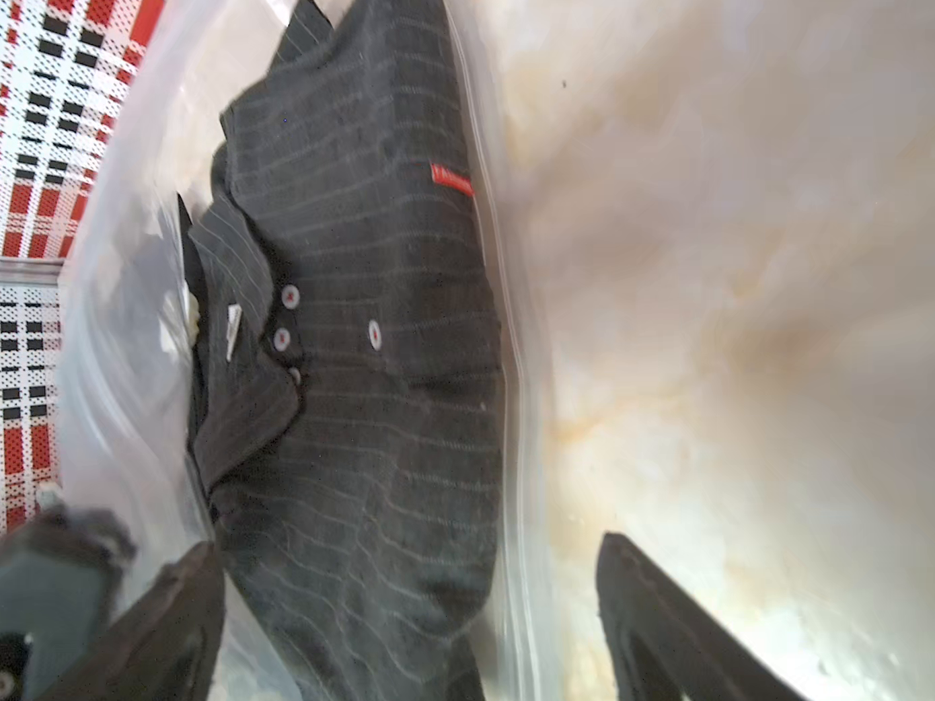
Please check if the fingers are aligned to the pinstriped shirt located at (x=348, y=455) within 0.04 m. no
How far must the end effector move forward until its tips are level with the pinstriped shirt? That'd be 0.096 m.
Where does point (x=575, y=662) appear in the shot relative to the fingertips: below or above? Point (x=575, y=662) appears below the fingertips in the shot.
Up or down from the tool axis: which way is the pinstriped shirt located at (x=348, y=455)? The gripper should go down.
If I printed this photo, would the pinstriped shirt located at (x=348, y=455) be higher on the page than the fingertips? Yes.
